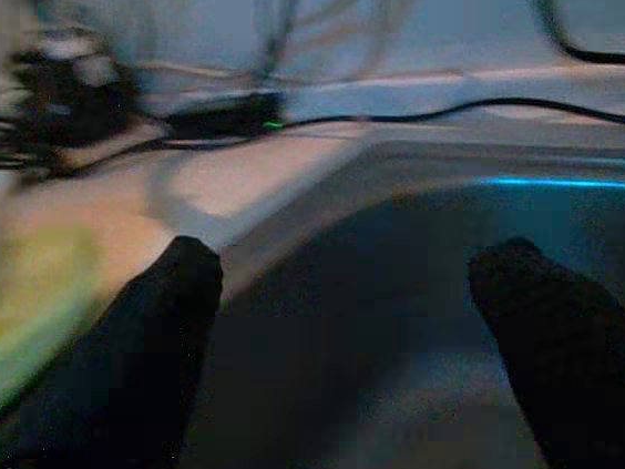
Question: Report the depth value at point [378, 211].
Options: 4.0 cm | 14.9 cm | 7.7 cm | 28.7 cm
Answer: 28.7 cm

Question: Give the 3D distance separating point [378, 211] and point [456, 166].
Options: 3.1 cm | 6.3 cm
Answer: 6.3 cm

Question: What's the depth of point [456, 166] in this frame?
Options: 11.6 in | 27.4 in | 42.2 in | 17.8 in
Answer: 11.6 in

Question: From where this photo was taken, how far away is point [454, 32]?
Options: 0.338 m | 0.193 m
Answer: 0.338 m

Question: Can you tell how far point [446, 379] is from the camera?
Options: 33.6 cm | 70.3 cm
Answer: 33.6 cm

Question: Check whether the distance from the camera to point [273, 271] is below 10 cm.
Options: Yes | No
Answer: No

